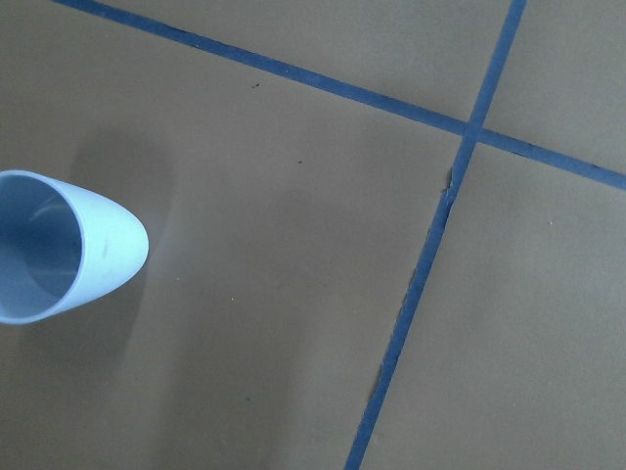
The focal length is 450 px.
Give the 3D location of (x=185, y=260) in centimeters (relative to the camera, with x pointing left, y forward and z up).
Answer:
(9.4, 33.1, -2.0)

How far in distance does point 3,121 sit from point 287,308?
0.257 meters

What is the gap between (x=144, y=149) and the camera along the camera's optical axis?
1.095 feet

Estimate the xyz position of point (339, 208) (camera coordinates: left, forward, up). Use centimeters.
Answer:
(-1.8, 32.4, 1.8)

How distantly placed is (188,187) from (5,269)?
0.124 m

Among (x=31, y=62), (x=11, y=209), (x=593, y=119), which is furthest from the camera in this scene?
(x=31, y=62)

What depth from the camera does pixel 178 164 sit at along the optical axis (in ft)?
1.089

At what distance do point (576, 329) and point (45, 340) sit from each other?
384mm

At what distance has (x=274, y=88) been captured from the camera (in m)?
0.328

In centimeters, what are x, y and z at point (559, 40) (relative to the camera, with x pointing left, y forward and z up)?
(-17.2, 31.6, 13.5)

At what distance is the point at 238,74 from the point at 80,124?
0.406ft

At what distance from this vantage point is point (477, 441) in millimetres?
317

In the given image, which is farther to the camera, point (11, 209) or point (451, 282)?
point (451, 282)

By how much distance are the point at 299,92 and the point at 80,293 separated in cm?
19.6

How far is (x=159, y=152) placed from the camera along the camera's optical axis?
333 millimetres

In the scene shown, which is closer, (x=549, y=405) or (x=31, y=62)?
(x=549, y=405)

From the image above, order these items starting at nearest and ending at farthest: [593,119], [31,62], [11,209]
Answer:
[11,209] < [593,119] < [31,62]

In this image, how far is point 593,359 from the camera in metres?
0.313

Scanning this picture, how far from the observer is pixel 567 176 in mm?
315

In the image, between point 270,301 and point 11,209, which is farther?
point 270,301

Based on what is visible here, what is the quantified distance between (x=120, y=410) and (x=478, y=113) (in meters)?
0.337

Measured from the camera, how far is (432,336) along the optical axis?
0.320 meters

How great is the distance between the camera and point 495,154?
0.318m
